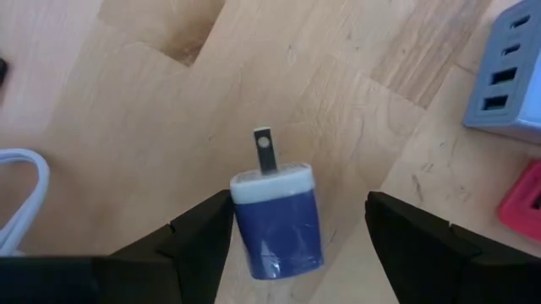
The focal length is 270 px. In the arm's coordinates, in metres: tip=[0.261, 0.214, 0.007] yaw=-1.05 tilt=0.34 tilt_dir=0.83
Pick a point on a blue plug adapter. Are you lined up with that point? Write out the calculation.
Blue plug adapter: at (278, 221)
Where the gripper would land: (298, 201)
Gap right in the picture ≈ -0.006 m
Gap up in the picture ≈ -0.002 m
Picture right, in the arm's axes = (cos(yaw), sin(yaw)) = (cos(-1.05), sin(-1.05)) = (0.498, -0.867)
Picture up, in the arm's axes = (-sin(yaw), cos(yaw)) = (0.867, 0.498)
Move = gap right · picture right + gap up · picture up = -0.006 · (0.498, -0.867) + (-0.002) · (0.867, 0.498) = (-0.005, 0.004) m
New position = tip + move = (0.261, 0.214) + (-0.005, 0.004) = (0.256, 0.218) m
Distance to move = √((-0.005)² + 0.004²) = 0.006 m
Lined up (within 0.02 m)? 0.006 < 0.02, so yes
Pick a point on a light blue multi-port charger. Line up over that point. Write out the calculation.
Light blue multi-port charger: at (509, 94)
Where the gripper would land: (298, 201)
Gap right in the picture ≈ 0.071 m
Gap up in the picture ≈ 0.040 m
Picture right, in the arm's axes = (cos(yaw), sin(yaw)) = (cos(-1.05), sin(-1.05)) = (0.498, -0.867)
Picture up, in the arm's axes = (-sin(yaw), cos(yaw)) = (0.867, 0.498)
Move = gap right · picture right + gap up · picture up = 0.071 · (0.498, -0.867) + 0.040 · (0.867, 0.498) = (0.070, -0.042) m
New position = tip + move = (0.261, 0.214) + (0.070, -0.042) = (0.331, 0.172) m
Distance to move = √(0.070² + (-0.042)²) = 0.082 m
Lined up already (within 0.02 m)? 0.082 ≥ 0.02, so no
